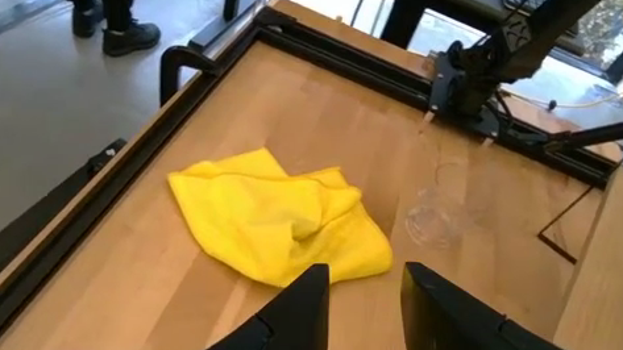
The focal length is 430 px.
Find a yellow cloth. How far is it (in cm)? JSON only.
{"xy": [278, 223], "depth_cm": 41.8}
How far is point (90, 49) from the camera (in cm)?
184.0
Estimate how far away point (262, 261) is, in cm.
40.7
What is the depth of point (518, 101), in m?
0.833
